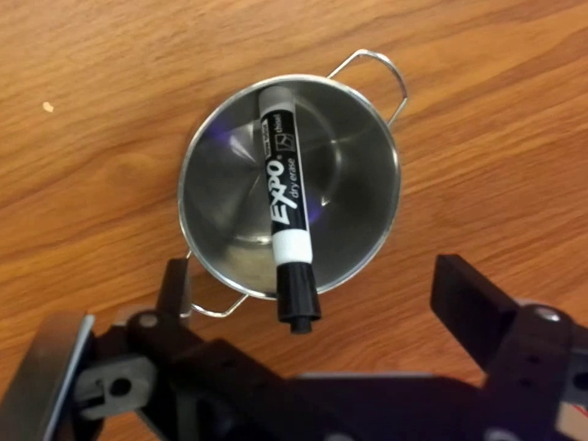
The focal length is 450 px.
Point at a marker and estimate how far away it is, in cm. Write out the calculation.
Position in the image: (296, 285)
Opposite edges: (270, 212), (305, 207)
Apparent span = √((305 - 270)² + (212 - 207)²) = 35 px
True span ≈ 1.4 cm
Depth = focal length × true span / apparent span = 450 × 1.4 / 35 = 18.0 cm
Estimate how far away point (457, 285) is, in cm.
14.7
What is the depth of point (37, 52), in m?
0.22
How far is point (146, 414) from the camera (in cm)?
11.5
